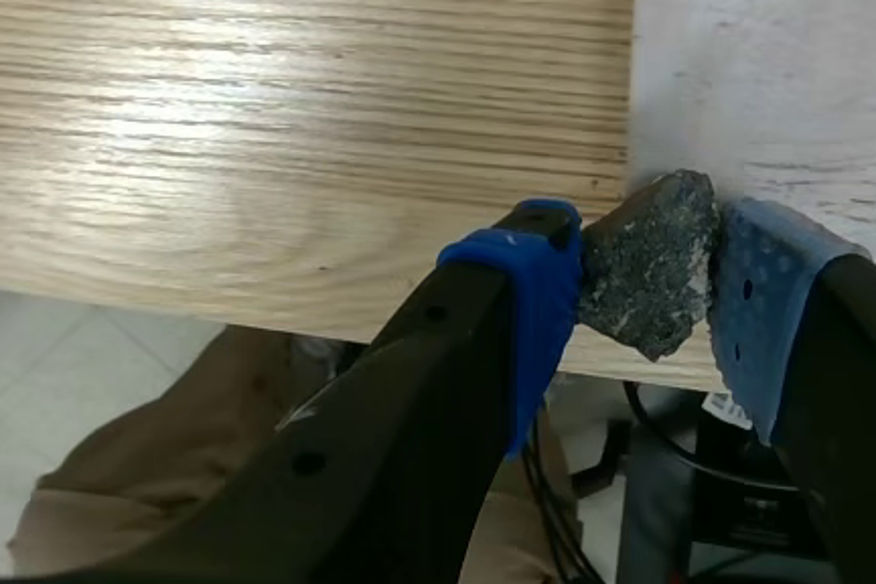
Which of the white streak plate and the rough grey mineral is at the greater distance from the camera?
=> The rough grey mineral.
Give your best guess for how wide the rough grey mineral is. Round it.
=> 2 cm.
